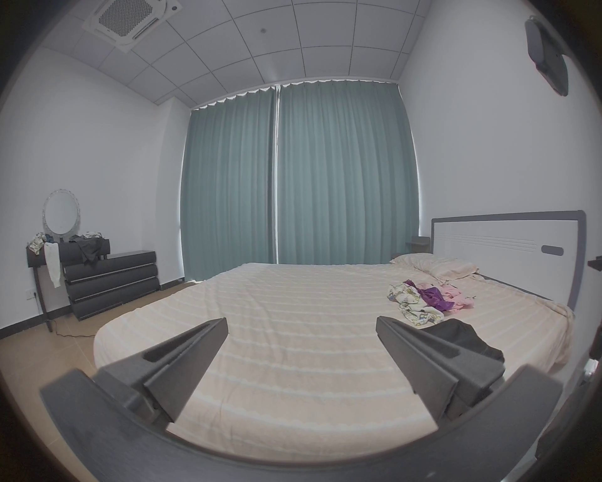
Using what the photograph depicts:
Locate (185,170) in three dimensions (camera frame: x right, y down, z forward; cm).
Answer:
(-177.9, -109.3, 206.7)

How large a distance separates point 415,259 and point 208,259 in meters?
2.467

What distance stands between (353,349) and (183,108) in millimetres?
3505

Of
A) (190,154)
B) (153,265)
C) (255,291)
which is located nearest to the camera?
(255,291)

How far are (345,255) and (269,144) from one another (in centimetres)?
168.6

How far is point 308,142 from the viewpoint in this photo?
183.0 centimetres

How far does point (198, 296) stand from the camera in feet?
2.556

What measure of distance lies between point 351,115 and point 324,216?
4.600 ft

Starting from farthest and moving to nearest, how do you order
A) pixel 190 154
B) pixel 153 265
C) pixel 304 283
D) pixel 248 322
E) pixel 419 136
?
pixel 190 154 > pixel 153 265 > pixel 419 136 > pixel 304 283 > pixel 248 322

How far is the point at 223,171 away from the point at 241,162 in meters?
0.294

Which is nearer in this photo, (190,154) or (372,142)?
(372,142)

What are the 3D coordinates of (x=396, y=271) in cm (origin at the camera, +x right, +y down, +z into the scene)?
(75.9, 24.1, 116.0)

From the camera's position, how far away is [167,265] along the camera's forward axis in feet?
6.251

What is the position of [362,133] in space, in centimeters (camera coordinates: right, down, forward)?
(77.5, -134.6, 173.6)

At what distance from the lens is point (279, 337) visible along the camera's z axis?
0.495m

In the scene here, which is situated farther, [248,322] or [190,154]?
[190,154]

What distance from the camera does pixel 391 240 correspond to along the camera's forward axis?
1.819m

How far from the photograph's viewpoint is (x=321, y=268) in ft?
4.781

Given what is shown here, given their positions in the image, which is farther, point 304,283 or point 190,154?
point 190,154

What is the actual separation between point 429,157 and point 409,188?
1.464ft

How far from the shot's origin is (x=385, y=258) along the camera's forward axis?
1870 millimetres

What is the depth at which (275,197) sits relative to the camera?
1.925 m

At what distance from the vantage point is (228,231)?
2044 mm
